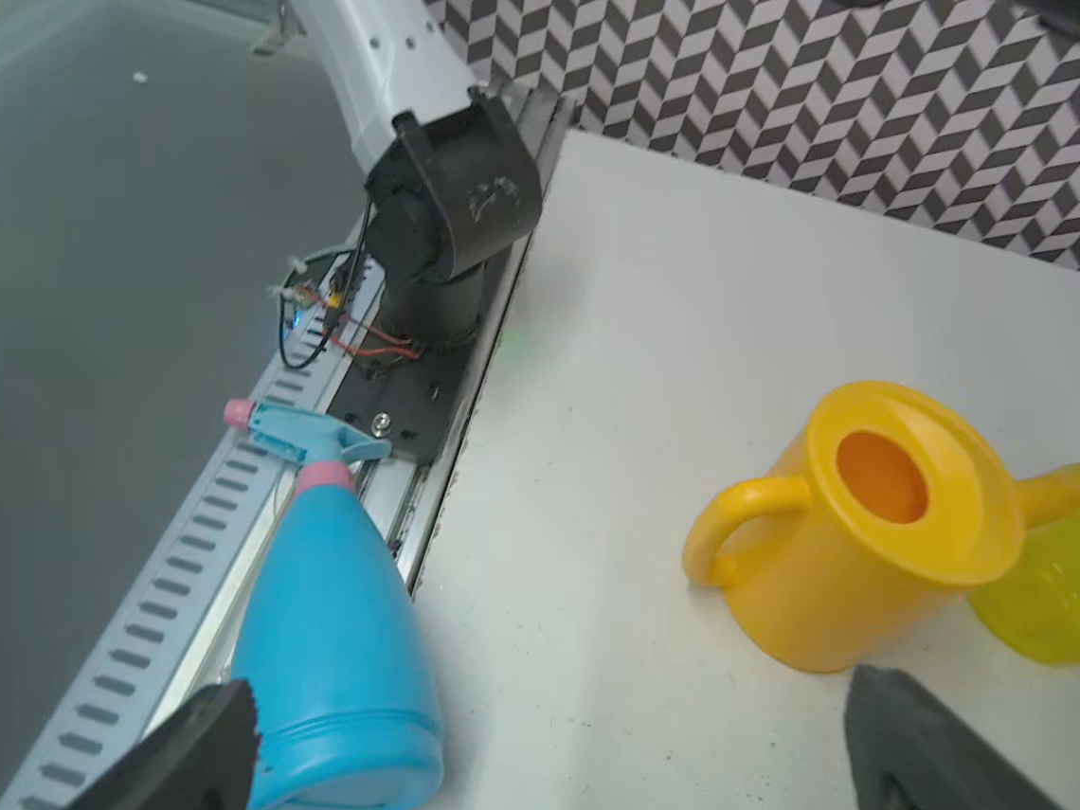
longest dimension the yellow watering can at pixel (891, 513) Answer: 5.6 inches
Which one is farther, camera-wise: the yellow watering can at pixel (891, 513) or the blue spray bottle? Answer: The yellow watering can
